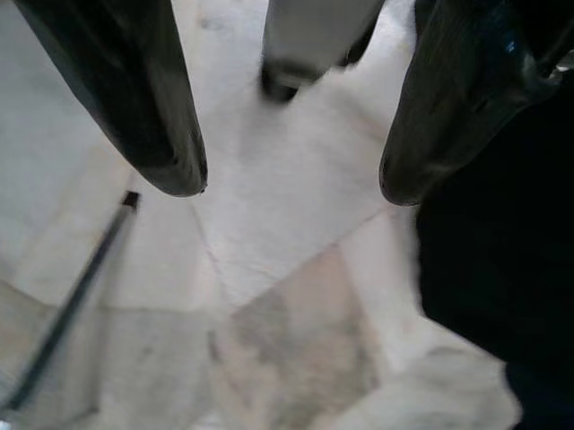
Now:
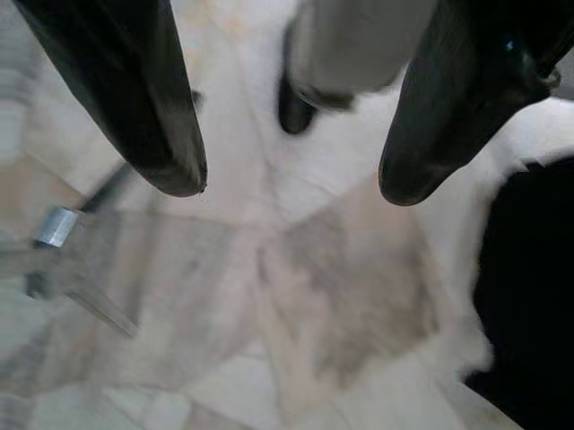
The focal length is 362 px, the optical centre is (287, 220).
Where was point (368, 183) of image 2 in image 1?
[307, 265]
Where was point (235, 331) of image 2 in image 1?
[192, 405]
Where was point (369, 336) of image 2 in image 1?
[316, 397]
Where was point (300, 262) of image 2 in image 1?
[248, 339]
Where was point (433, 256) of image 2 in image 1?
[371, 324]
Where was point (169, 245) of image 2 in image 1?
[123, 336]
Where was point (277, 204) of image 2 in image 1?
[223, 291]
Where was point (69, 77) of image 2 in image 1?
on the gripper
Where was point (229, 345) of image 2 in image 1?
[188, 417]
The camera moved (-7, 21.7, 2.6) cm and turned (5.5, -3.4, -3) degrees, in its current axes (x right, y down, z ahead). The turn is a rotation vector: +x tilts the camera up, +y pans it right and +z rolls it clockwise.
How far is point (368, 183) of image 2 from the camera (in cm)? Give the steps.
In image 1: (307, 265)
Lens distortion: small
Corrected for the turn = (307, 265) rotated by (-5.5, 3.4, 3) degrees = (326, 303)
Disparity in y = 303 - 183 = 120 px
Pixels from centre = 303 - 220 = 83 px
Depth = (focal length · move down - pixels from centre · move ahead) / disparity = (362 · 21.7 - 83 · 2.6) / 120 = (7855.4 - 215.8) / 120 = 7639.6 / 120 = 63.7 cm
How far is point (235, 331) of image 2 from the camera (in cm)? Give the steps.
In image 1: (192, 405)
Lens distortion: small
Corrected for the turn = (192, 405) rotated by (-5.5, 3.4, 3) degrees = (199, 443)
Disparity in y = 443 - 331 = 112 px
Pixels from centre = 443 - 220 = 223 px
Depth = (focal length · move down - pixels from centre · move ahead) / disparity = (362 · 21.7 - 223 · 2.6) / 112 = (7855.4 - 579.8) / 112 = 7275.6 / 112 = 65.0 cm
